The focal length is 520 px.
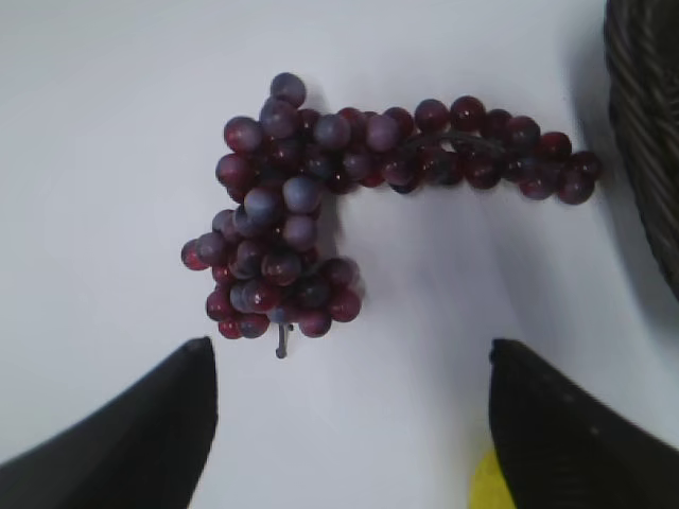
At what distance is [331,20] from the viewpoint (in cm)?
29.5

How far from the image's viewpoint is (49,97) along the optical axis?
0.305m

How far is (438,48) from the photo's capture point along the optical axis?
0.962 ft

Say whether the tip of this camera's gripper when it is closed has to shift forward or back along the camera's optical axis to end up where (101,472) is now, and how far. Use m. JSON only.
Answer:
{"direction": "back", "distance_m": 0.050}

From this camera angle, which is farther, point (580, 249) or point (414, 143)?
point (580, 249)

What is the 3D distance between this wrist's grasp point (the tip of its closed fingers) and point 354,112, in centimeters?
15.6

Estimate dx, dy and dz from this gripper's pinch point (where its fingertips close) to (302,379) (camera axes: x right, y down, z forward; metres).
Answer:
(-0.024, 0.053, 0.191)

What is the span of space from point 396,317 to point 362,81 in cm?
13.8

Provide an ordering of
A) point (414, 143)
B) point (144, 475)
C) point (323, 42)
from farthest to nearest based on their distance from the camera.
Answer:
point (323, 42) → point (414, 143) → point (144, 475)

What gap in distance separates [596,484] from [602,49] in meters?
0.280

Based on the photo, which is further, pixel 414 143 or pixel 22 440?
pixel 22 440

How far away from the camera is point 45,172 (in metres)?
0.309

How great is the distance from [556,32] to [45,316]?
13.28 inches

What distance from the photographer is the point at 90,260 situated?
311mm

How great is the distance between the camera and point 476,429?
310 millimetres

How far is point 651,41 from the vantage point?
20.1cm

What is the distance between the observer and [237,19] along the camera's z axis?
0.974ft

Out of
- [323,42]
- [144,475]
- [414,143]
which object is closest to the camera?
[144,475]

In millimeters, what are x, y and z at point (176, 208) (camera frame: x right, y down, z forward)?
(-96, -17, 307)

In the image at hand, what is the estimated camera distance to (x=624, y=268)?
0.299 metres

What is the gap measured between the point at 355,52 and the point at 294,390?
20.0 centimetres

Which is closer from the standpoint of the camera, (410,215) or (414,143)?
(414,143)

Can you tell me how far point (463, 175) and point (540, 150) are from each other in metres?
0.040

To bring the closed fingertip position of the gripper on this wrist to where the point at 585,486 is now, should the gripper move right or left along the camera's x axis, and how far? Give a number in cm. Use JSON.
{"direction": "right", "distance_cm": 3.3}

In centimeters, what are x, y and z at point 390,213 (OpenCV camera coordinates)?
(3.0, -1.4, 30.2)

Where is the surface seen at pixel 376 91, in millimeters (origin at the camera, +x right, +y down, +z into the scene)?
(21, -83, 297)

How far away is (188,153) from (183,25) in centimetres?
7.1
